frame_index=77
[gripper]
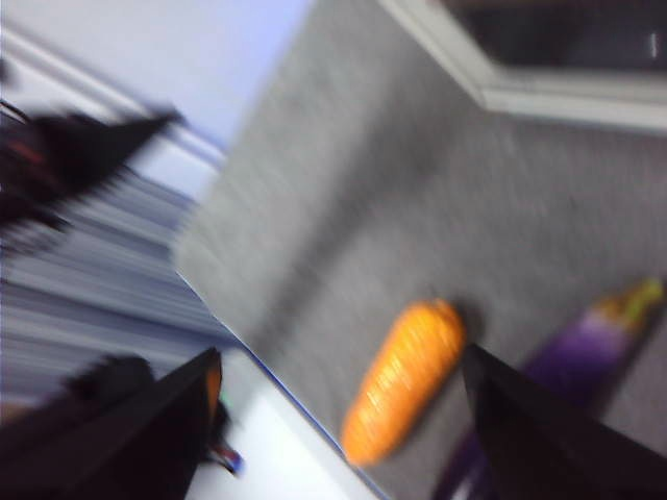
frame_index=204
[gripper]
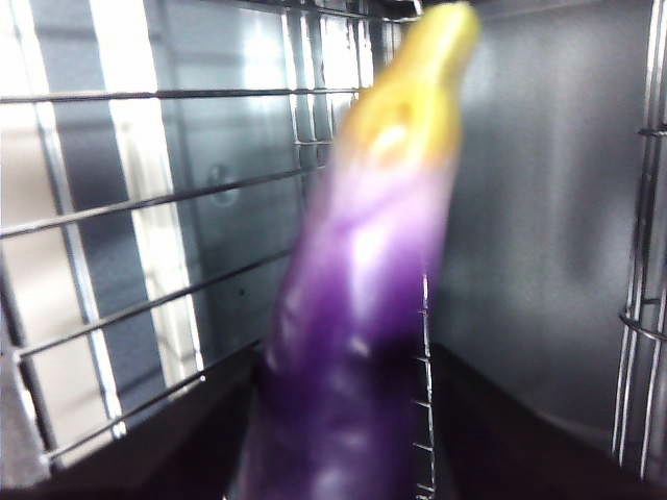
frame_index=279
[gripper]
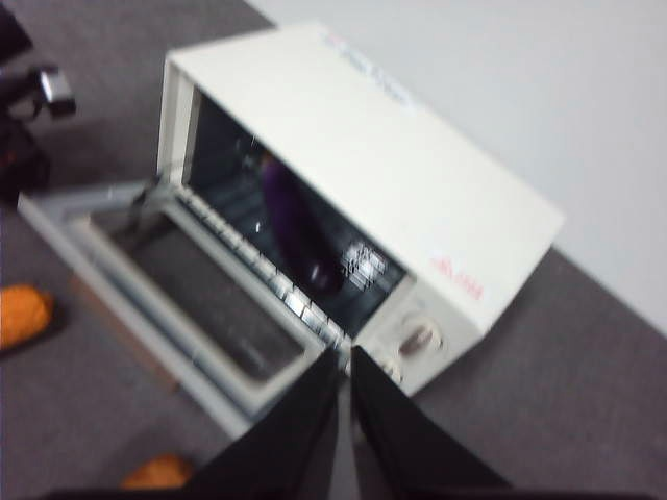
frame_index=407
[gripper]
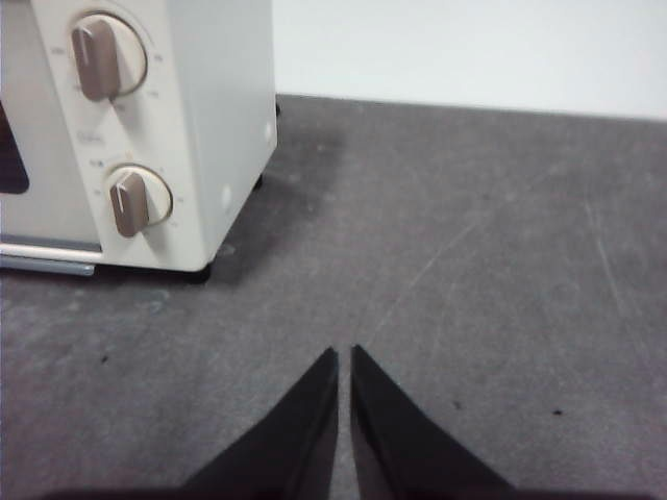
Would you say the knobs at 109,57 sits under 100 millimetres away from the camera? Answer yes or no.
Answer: No
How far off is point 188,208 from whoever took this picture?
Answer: About 263 millimetres.
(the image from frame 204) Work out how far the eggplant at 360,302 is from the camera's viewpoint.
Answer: About 109 millimetres.
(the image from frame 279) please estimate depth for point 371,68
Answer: 524 millimetres or so.
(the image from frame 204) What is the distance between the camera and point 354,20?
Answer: 228 millimetres.
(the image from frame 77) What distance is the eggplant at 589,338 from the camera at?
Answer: About 287 millimetres.
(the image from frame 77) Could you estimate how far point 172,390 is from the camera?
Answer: 96 millimetres, roughly.
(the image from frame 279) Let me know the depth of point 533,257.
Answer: 417 millimetres from the camera.
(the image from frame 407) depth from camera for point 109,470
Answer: I'd estimate 211 millimetres.
